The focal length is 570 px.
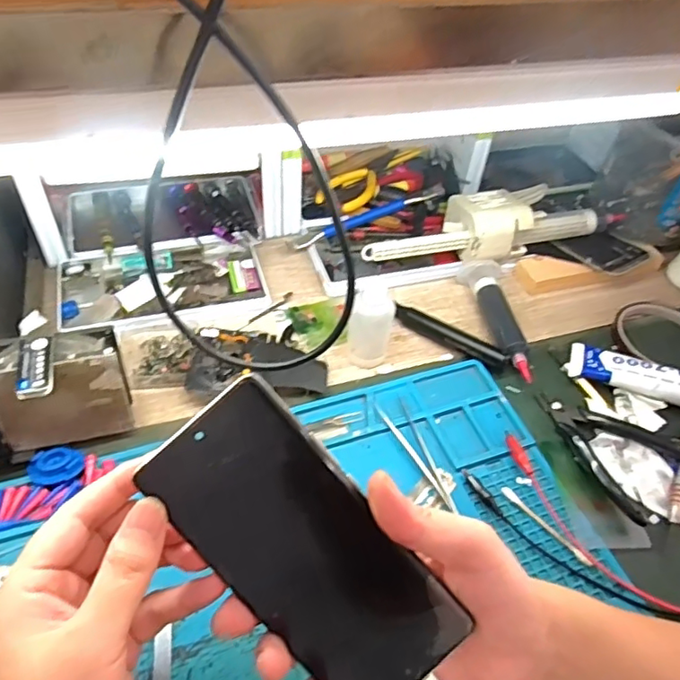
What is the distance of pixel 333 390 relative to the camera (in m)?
0.452

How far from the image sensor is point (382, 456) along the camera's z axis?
0.418 metres

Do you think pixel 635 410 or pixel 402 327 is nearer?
pixel 635 410

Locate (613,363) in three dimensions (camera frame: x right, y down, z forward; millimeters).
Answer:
(228, 20, 472)

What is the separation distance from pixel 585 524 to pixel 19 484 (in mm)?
382

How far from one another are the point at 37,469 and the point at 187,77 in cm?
28.3

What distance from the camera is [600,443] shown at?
17.13 inches

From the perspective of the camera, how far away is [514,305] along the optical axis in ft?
1.803

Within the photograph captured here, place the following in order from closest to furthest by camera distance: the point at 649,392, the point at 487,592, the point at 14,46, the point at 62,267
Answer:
the point at 487,592, the point at 14,46, the point at 649,392, the point at 62,267

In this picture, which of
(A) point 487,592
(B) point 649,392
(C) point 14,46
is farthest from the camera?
(B) point 649,392

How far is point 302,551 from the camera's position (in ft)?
0.876

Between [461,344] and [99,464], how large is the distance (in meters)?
0.298

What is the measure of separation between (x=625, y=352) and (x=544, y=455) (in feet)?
0.470

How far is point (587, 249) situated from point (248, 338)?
0.359 m

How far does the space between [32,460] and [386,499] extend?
260 mm

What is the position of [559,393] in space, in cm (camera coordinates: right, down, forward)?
(18.0, 4.4, 46.3)

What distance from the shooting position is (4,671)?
22.1 cm

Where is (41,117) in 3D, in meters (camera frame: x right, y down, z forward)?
(-0.232, -0.173, 0.439)

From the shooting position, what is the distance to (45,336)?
1.155 feet

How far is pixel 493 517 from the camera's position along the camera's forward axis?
38.7 cm

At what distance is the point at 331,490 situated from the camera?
269 millimetres

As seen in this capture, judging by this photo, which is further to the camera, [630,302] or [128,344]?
[630,302]
